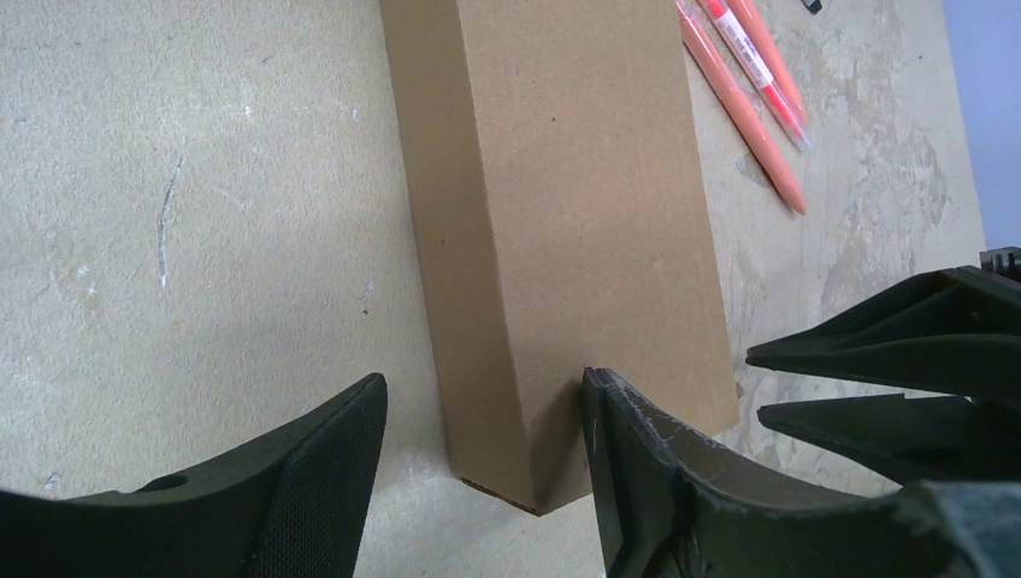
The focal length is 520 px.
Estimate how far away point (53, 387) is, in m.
0.126
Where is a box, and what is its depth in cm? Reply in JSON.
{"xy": [558, 195], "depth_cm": 15.0}
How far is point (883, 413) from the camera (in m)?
0.203
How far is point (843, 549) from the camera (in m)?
0.045
